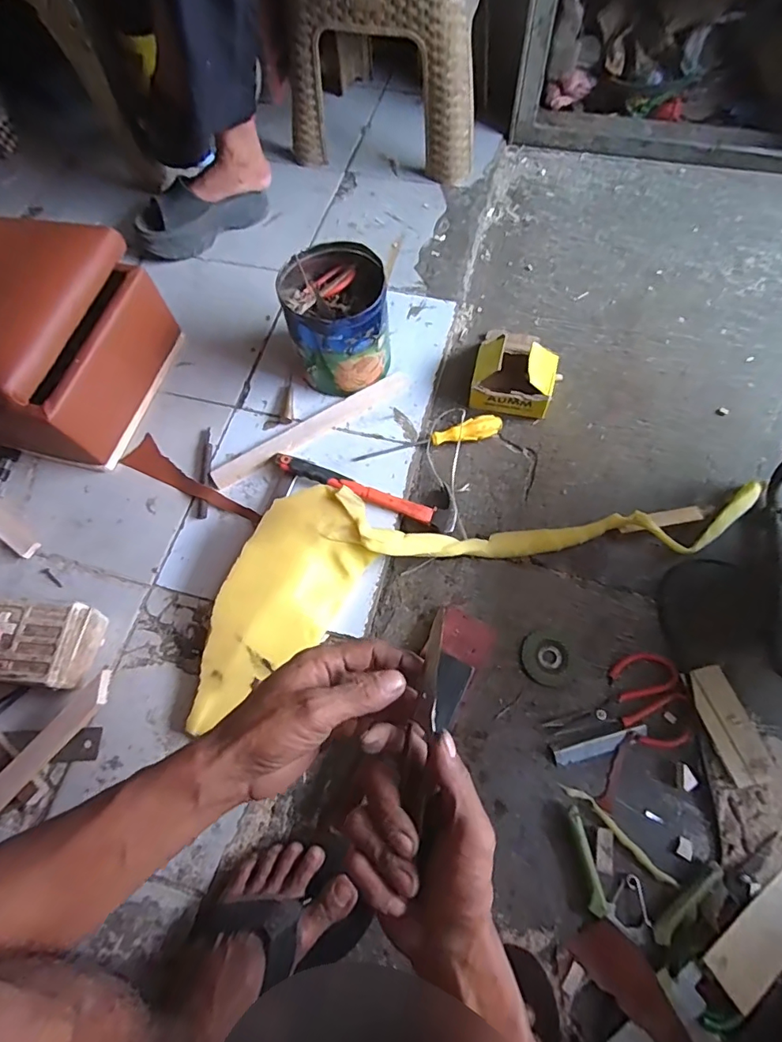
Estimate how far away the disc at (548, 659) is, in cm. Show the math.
Edge pixels: (544, 631), (544, 687)
Physical span across the line of sight ≈ 6.8 cm
Apparent span = 687 - 631 = 56 px
Focal length ≈ 480 px
Depth = focal length · physical span / apparent span = 480 · 6.8 / 56 = 58.3 cm
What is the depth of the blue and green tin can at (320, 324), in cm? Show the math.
Edge pixels: (333, 241), (333, 396)
Physical span across the line of sight ≈ 23.0 cm
Apparent span = 396 - 241 = 155 px
Depth = focal length · physical span / apparent span = 480 · 23.0 / 155 = 71.2 cm
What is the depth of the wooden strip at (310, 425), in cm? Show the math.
Edge pixels: (212, 482), (407, 376)
Physical span across the line of sight ≈ 33.8 cm
Apparent span = √((407 - 212)² + (482 - 376)²) = 222 px
Depth = focal length · physical span / apparent span = 480 · 33.8 / 222 = 73.1 cm
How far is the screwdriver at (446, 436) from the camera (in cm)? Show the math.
Edge pixels: (354, 457), (502, 428)
Physical span across the line of sight ≈ 22.4 cm
Apparent span = √((502 - 354)² + (457 - 428)²) = 151 px
Depth = focal length · physical span / apparent span = 480 · 22.4 / 151 = 71.2 cm
